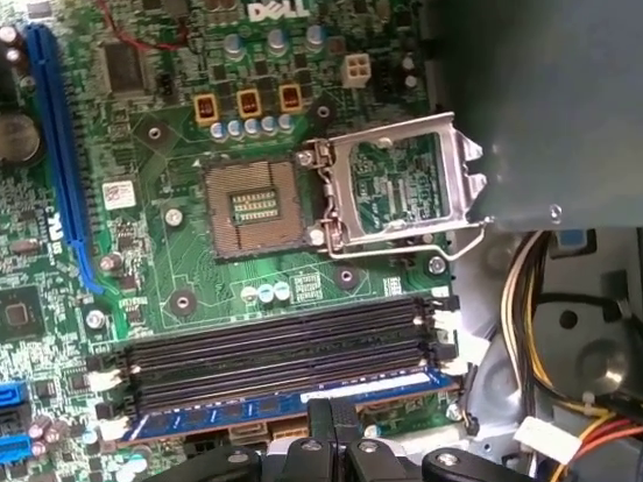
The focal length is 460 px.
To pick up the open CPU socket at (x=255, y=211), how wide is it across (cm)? 3.9 centimeters
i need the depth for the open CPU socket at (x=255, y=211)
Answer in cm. 20.7 centimeters
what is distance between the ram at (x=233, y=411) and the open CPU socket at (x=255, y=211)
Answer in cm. 8.7 centimeters
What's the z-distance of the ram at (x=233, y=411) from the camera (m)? 0.186 meters
